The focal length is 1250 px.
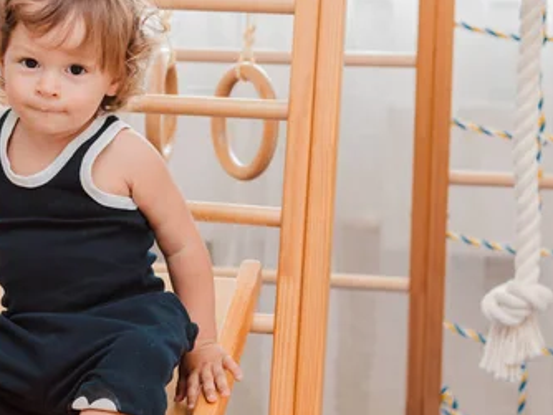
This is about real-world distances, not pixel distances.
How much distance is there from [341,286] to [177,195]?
0.72 m

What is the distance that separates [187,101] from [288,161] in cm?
14

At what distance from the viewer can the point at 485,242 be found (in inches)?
76.1

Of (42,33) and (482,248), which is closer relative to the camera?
(42,33)

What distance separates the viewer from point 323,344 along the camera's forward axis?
1272 mm

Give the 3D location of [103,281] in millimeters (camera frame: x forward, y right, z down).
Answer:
(1185, -165, 71)

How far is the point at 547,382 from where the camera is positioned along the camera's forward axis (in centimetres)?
207

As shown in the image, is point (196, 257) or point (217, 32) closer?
point (196, 257)

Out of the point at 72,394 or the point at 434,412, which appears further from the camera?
the point at 434,412

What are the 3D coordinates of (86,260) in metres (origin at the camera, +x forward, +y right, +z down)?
(1.18, -0.18, 0.05)

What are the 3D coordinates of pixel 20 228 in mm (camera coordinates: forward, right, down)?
(1196, -248, 21)

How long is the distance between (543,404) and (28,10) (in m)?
1.26

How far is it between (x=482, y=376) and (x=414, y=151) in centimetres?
47

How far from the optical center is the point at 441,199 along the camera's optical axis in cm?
184

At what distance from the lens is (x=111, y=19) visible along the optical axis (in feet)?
3.78

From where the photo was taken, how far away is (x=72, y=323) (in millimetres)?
1145

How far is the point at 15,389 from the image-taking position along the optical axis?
3.72 ft

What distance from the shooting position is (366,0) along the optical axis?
200 centimetres

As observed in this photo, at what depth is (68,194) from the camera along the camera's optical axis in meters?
1.19

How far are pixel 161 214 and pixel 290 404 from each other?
230mm

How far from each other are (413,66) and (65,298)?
0.81 m
